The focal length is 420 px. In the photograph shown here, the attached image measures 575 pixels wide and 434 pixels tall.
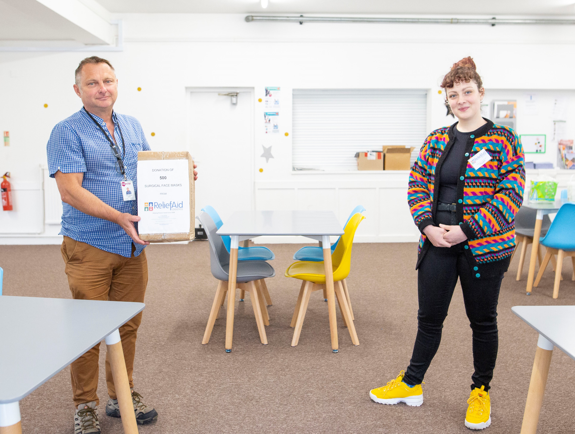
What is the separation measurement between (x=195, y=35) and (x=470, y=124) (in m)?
5.00

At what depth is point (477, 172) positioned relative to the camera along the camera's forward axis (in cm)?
164

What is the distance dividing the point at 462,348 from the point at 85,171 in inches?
90.4

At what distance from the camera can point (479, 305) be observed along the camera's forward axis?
172 centimetres

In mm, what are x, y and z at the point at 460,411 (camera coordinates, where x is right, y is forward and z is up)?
(789, 1922, -886)

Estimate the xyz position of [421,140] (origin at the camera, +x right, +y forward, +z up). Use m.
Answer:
(2.00, 6.32, 1.15)

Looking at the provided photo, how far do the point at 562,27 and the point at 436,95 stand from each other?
1955 millimetres

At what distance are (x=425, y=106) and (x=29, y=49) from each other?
5592 millimetres

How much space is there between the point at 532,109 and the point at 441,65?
4.93 feet

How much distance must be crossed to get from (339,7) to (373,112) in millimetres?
1496

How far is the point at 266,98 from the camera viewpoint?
19.4 ft

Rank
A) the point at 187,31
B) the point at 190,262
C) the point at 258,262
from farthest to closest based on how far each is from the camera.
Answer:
1. the point at 187,31
2. the point at 190,262
3. the point at 258,262

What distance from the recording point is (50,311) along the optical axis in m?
1.29

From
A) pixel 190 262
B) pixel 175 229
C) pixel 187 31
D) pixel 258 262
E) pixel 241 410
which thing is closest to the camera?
pixel 175 229

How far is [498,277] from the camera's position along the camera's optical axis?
168 cm

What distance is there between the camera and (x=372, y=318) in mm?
3105

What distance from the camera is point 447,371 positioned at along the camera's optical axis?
2287 millimetres

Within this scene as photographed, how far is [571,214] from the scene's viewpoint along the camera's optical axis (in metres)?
3.39

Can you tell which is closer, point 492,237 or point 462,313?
point 492,237

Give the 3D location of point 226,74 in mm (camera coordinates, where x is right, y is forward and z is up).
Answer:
(-852, 5863, 1975)

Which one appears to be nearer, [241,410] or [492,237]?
[492,237]

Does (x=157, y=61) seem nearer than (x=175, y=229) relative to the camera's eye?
No

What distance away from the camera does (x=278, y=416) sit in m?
1.90
